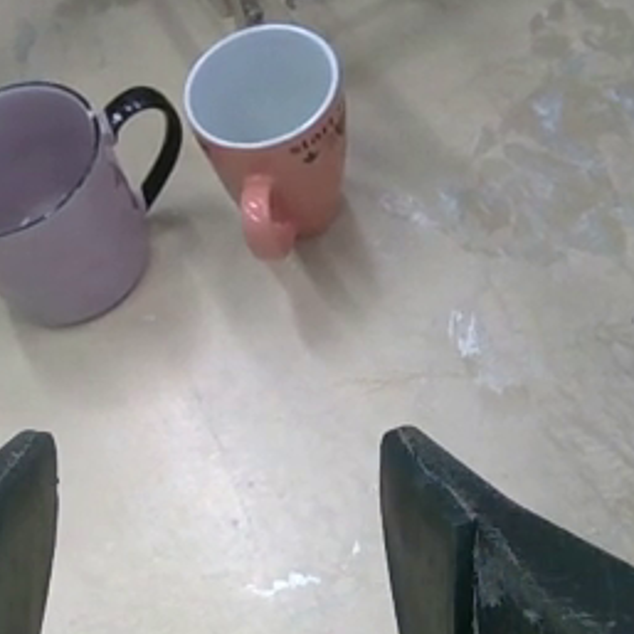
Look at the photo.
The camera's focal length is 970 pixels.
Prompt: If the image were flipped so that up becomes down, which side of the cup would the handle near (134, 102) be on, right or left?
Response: left

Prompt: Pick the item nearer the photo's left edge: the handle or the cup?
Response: the handle

